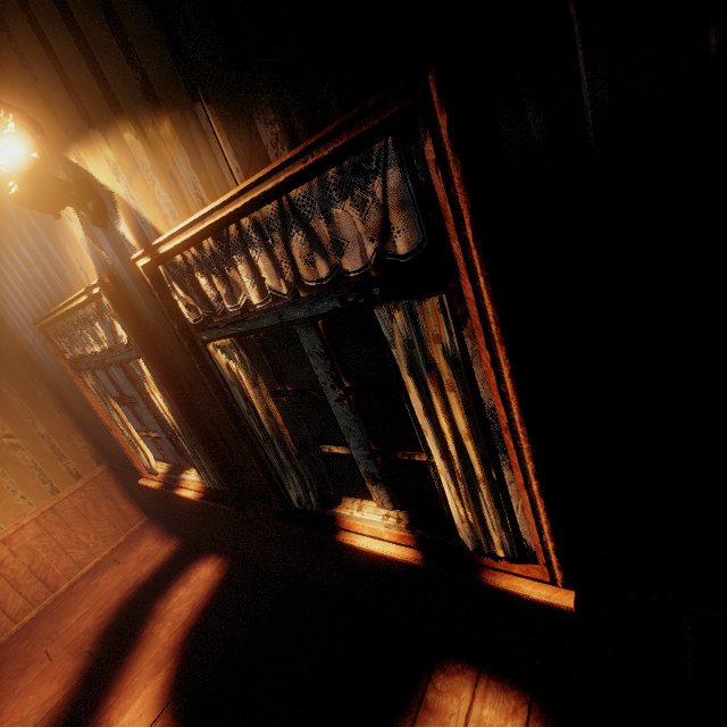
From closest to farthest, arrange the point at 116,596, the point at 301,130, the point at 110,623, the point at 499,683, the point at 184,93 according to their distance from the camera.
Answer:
the point at 301,130 < the point at 184,93 < the point at 499,683 < the point at 110,623 < the point at 116,596

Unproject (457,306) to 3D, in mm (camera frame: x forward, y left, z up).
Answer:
(1003, -259, 158)

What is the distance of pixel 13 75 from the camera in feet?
5.26

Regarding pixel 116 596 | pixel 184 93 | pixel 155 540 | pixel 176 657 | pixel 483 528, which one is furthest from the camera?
pixel 155 540

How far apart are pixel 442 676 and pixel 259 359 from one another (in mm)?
13065

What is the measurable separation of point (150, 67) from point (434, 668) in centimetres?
293

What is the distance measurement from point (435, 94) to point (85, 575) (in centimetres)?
521

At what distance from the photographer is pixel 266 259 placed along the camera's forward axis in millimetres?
1275

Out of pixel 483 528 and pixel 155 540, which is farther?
pixel 155 540

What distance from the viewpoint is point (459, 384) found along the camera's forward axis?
112cm

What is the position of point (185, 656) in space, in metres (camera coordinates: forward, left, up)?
(2.55, 1.25, -2.05)

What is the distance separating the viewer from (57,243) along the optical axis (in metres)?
2.18

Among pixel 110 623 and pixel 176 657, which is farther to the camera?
pixel 110 623

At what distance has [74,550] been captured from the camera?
3.85 m

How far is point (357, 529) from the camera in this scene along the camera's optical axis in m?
1.84

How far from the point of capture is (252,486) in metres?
2.45

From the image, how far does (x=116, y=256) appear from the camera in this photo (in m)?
1.90

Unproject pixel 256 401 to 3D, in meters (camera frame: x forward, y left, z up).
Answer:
(1.80, 0.53, -0.19)

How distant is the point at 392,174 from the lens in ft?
2.96

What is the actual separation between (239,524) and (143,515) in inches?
93.3

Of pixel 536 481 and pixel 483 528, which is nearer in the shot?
pixel 536 481

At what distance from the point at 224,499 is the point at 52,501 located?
2541mm

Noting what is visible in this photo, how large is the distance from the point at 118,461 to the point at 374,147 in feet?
14.5
